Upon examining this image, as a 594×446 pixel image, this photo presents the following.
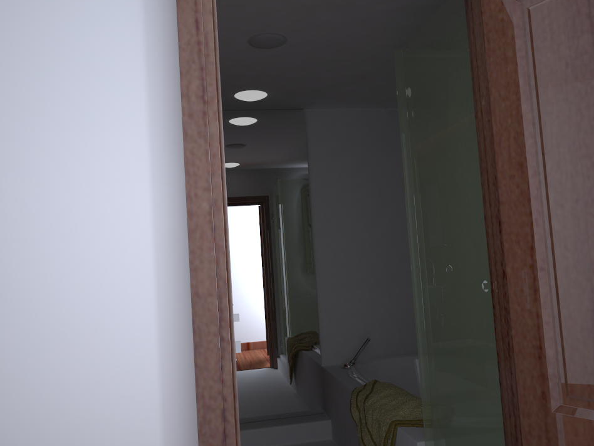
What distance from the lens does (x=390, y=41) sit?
2905 mm

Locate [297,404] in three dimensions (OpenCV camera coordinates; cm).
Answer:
(1, 127, 390)

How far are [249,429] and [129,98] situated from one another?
2.92 m

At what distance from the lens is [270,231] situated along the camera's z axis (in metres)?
3.97

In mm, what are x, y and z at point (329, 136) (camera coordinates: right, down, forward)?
(245, -643, 4123)

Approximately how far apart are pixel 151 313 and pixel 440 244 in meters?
1.19

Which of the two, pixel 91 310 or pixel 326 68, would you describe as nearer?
pixel 91 310

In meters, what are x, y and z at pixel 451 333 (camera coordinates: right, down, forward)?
(0.56, 0.40, 2.01)

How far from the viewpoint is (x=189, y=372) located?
126 cm

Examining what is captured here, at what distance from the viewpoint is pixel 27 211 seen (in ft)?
4.03

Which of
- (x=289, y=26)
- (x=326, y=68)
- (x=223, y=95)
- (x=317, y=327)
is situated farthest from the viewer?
(x=317, y=327)

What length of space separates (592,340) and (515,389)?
27 cm

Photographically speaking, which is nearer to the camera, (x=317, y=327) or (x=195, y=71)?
(x=195, y=71)

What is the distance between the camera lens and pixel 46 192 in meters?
1.24

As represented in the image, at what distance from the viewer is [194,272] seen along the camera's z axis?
1.23m

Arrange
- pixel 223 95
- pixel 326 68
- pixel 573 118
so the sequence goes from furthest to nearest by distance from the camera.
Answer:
1. pixel 223 95
2. pixel 326 68
3. pixel 573 118

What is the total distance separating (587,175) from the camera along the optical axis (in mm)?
1192

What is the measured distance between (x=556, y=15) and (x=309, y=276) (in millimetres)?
2916

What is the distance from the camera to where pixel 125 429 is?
1227 millimetres

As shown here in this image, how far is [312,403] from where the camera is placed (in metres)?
3.92

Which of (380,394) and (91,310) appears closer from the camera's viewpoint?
(91,310)

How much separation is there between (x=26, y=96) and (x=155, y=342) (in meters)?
0.62

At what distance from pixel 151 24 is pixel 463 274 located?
1258 millimetres
